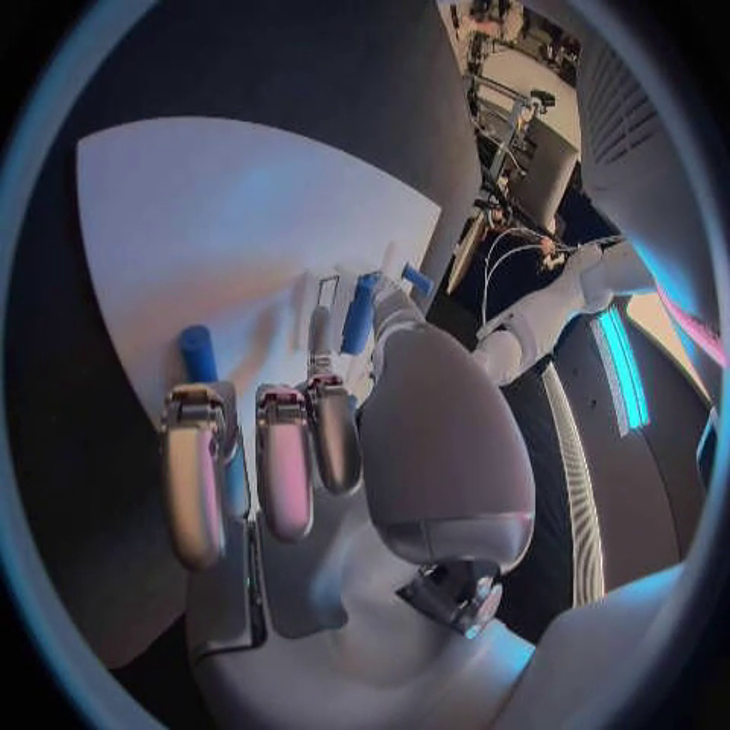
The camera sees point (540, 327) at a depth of 30.2 cm.
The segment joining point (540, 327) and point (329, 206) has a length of 41.4 cm.
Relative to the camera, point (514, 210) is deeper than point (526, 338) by 28.5 cm.
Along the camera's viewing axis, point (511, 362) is 31.2 cm out.
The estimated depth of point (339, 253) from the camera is 14.5 cm.
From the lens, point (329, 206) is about 11.3 cm away.
